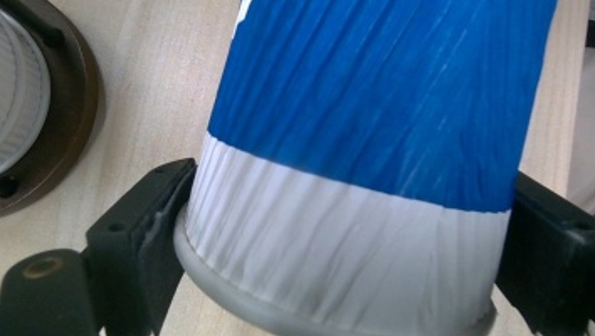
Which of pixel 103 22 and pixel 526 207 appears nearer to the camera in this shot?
pixel 526 207

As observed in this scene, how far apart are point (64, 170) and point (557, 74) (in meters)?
0.244

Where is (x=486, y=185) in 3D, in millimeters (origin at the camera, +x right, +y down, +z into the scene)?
(32, 3, 61)

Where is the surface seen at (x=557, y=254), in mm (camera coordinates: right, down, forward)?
(48, 16, 67)

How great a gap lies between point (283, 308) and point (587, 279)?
55 mm

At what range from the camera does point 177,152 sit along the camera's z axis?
0.164 meters

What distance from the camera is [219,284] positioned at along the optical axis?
64 millimetres

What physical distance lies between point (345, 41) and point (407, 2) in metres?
0.011

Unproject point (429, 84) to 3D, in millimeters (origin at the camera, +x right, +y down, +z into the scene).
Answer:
(20, -13, 55)

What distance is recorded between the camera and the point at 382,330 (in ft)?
0.195

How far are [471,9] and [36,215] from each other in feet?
0.580

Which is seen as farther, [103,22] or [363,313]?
[103,22]

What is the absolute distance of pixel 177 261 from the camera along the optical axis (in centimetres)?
8.1

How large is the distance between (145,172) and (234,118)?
0.376ft

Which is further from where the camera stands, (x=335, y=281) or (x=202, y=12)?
(x=202, y=12)

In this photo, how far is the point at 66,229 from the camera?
0.156 m

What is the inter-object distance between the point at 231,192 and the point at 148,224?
0.72 inches

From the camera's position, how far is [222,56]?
0.171 meters

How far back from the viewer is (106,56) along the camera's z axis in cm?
16.4

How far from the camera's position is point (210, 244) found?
0.066m

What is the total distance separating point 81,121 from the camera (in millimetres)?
151
